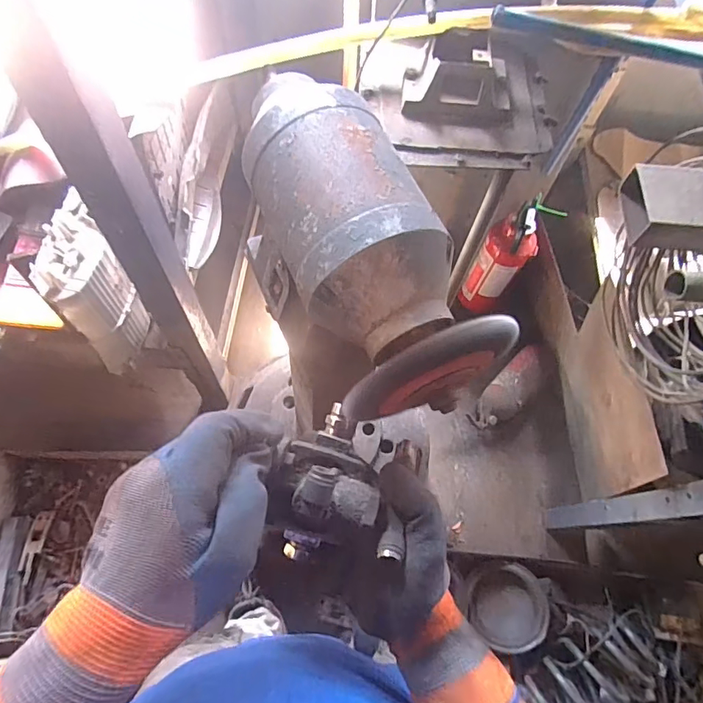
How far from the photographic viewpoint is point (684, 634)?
1100mm

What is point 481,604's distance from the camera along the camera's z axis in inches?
46.23

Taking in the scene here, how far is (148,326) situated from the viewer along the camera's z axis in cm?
106.0

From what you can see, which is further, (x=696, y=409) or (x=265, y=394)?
(x=265, y=394)

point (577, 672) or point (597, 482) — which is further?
point (597, 482)

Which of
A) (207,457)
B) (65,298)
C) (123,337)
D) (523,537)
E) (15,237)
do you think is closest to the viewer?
(207,457)

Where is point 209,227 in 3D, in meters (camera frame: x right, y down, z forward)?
(-0.386, -0.336, 1.289)

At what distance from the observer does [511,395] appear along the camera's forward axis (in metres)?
1.330

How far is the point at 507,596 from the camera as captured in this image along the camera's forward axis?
1.159 metres

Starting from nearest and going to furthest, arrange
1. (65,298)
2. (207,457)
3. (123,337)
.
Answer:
(207,457) < (65,298) < (123,337)

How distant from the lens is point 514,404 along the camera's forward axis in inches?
52.61

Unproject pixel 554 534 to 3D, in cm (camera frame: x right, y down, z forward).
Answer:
(56.8, 51.1, 132.8)

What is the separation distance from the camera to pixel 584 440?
4.137 ft

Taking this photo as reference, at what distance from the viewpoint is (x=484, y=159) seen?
792 mm

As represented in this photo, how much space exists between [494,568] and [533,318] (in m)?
0.722

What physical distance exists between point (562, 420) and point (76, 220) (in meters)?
1.309

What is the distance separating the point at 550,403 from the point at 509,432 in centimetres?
15.0

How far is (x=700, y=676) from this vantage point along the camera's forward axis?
1.082 meters

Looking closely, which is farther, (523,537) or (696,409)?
(523,537)

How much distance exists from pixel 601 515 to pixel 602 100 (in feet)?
3.557

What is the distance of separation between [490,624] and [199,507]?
3.845ft

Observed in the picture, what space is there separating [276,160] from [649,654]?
4.059ft

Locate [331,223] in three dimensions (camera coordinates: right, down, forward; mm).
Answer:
(-14, -89, 331)
